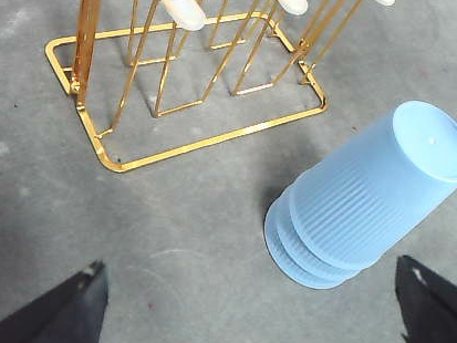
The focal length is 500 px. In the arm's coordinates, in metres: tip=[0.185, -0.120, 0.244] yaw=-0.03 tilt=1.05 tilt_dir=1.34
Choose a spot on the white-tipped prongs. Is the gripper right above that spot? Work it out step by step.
White-tipped prongs: pixel (185, 9)
Where the gripper would land: below the picture
Offset right in the picture ≈ -0.018 m
Offset up in the picture ≈ 0.176 m
Picture right, in the arm's axes = (cos(yaw), sin(yaw)) = (cos(-0.03), sin(-0.03)) = (1.000, -0.030)
Picture up, in the arm's axes = (-sin(yaw), cos(yaw)) = (0.030, 1.000)
Move = offset right · picture right + offset up · picture up = -0.018 · (1.000, -0.030) + 0.176 · (0.030, 1.000) = (-0.013, 0.177) m
New position = tip + move = (0.185, -0.120) + (-0.013, 0.177) = (0.172, 0.057) m
Distance to move = √((-0.013)² + 0.177²) = 0.177 m
Lined up (within 0.02 m)? 0.177 ≥ 0.02, so no
